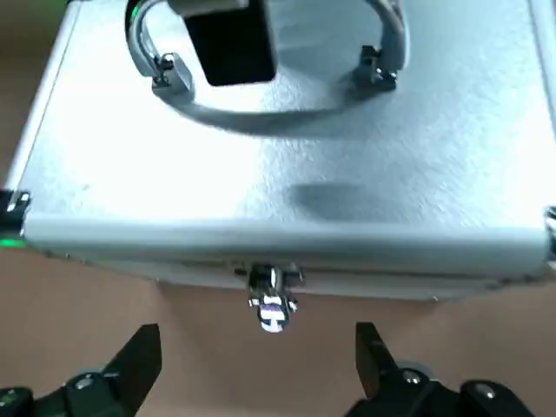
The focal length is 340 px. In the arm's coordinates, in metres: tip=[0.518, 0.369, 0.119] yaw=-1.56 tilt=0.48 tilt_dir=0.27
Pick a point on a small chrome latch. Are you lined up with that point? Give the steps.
Small chrome latch: pixel (271, 282)
Where the gripper would land: (268, 327)
Offset right in the image ~ 0.005 m
Offset up in the image ~ 0.020 m
Image right, in the arm's axes = (cos(yaw), sin(yaw)) = (cos(-1.56), sin(-1.56)) = (0.011, -1.000)
Image up, in the arm's axes = (-sin(yaw), cos(yaw)) = (1.000, 0.011)
Move = offset right * image right + offset up * image up = 0.005 * (0.011, -1.000) + 0.020 * (1.000, 0.011) = (0.020, -0.005) m
New position = tip + move = (0.518, 0.369) + (0.020, -0.005) = (0.538, 0.364) m
Distance to move = sqrt(0.020**2 + (-0.005)**2) = 0.021 m
Lined up (within 0.02 m)? 0.021 >= 0.02, so no
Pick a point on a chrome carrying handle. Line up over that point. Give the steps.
Chrome carrying handle: pixel (380, 64)
Where the gripper would land: (268, 327)
Offset right in the image ~ 0.057 m
Offset up in the image ~ 0.100 m
Image right, in the arm's axes = (cos(yaw), sin(yaw)) = (cos(-1.56), sin(-1.56)) = (0.011, -1.000)
Image up, in the arm's axes = (-sin(yaw), cos(yaw)) = (1.000, 0.011)
Move = offset right * image right + offset up * image up = 0.057 * (0.011, -1.000) + 0.100 * (1.000, 0.011) = (0.101, -0.056) m
New position = tip + move = (0.518, 0.369) + (0.101, -0.056) = (0.619, 0.313) m
Distance to move = sqrt(0.101**2 + (-0.056)**2) = 0.115 m
Lined up before moving (within 0.02 m)? 0.115 >= 0.02, so no
